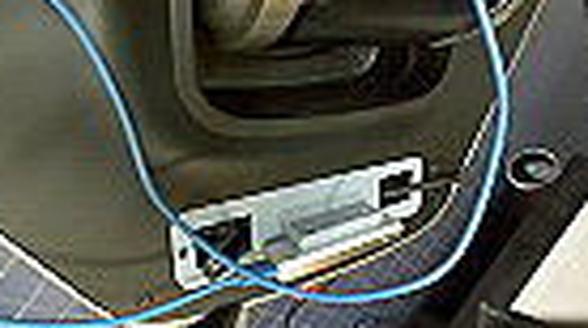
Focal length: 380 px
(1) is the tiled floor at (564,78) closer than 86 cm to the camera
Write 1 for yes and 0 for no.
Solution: 0
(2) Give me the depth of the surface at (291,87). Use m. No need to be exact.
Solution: 0.28 m.
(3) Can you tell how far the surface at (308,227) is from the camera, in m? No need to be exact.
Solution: 0.25 m.
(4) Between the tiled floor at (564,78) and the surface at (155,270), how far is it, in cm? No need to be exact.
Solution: 127 cm.
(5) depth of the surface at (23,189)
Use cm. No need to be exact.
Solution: 18 cm.
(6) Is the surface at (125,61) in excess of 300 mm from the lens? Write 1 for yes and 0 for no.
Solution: 0
